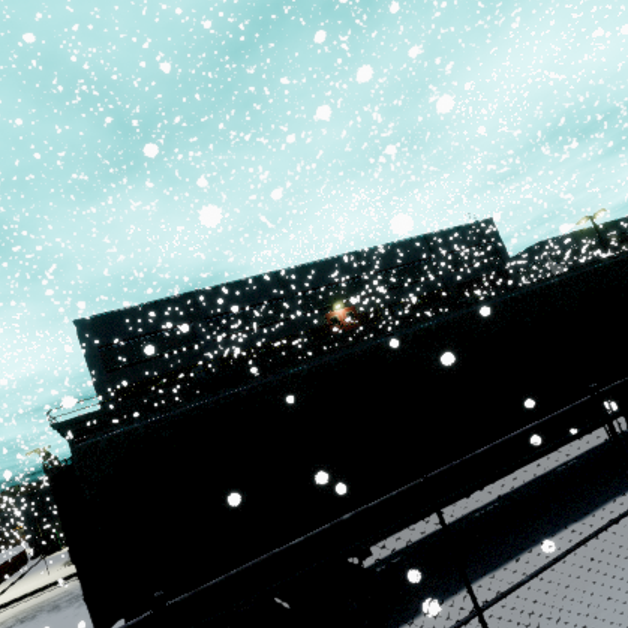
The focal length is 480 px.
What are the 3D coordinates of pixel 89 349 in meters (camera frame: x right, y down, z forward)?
(-16.01, 2.64, 33.26)

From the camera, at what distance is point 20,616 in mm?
15700

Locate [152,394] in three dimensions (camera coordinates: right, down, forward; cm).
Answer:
(-1075, 542, 3088)

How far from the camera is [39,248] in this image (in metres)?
13.1

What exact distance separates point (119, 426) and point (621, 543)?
23.3 feet

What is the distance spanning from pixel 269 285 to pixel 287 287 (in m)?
1.51

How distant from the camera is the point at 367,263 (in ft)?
145

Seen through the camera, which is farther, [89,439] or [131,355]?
[131,355]

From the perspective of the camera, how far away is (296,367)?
23.5ft

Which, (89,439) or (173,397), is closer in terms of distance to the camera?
(89,439)

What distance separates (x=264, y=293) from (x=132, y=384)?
41.8 feet

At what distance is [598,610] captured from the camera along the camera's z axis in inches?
186

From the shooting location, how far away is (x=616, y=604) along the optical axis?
470 centimetres

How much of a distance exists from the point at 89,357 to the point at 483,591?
106ft

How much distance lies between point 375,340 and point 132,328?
3087 centimetres

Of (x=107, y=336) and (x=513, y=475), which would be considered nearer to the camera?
(x=513, y=475)

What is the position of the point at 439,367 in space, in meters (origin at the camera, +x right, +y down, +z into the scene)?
(2.05, 0.92, 7.94)

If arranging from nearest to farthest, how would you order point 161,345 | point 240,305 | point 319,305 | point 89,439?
point 89,439 < point 161,345 < point 240,305 < point 319,305

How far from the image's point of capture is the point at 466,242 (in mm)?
49465

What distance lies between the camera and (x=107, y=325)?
113ft

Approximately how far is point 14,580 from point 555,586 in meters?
32.0

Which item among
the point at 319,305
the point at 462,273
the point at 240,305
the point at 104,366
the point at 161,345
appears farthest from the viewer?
the point at 462,273

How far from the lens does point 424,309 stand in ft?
134
